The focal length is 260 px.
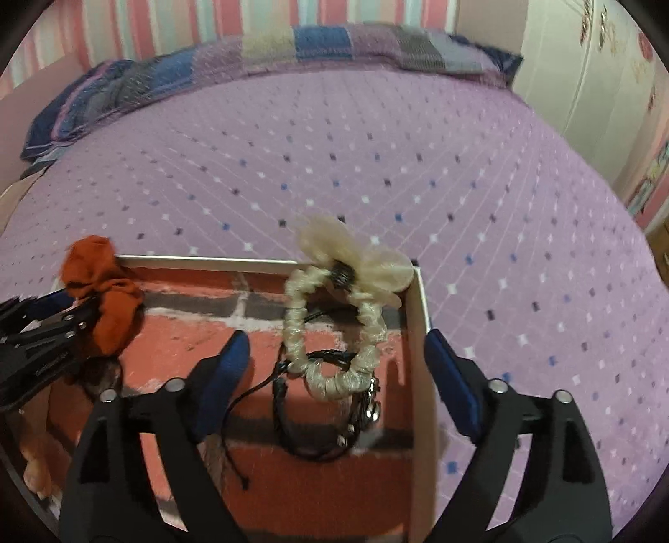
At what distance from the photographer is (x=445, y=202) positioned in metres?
0.238

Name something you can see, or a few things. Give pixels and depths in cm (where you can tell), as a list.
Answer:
- white wardrobe (585, 83)
- bow (334, 325): 16.6 cm
- black cord bracelet (317, 418)

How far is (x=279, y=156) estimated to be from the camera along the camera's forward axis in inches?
11.17

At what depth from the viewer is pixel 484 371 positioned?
5.70 inches

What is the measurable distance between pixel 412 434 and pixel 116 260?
0.791ft

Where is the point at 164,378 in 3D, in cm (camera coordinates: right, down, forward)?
(-11.7, 7.8, 13.8)

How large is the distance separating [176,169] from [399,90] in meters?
0.472

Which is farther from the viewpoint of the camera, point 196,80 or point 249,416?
point 196,80

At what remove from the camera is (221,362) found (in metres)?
0.085

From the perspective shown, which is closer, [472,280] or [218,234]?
[472,280]

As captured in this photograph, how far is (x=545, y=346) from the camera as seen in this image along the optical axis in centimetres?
14.8

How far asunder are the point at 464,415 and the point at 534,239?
9.32 inches

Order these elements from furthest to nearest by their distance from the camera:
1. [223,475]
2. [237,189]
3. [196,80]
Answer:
[196,80], [237,189], [223,475]

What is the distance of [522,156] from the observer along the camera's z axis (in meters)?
0.317

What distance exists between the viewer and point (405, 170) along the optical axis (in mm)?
268

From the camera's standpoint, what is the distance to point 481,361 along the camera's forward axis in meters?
0.149

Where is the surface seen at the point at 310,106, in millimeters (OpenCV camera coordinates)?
(-40, -276, 386)

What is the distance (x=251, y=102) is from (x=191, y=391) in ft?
1.716
